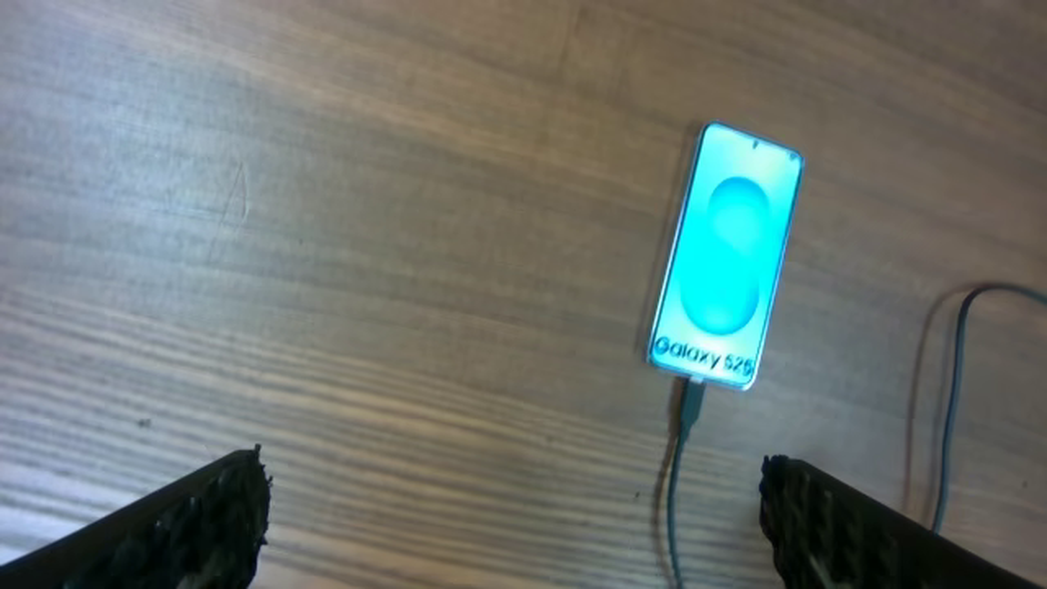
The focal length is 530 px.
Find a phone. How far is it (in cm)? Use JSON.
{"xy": [743, 187], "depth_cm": 31.3}
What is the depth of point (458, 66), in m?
0.284
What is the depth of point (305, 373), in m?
0.267
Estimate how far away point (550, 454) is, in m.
0.296
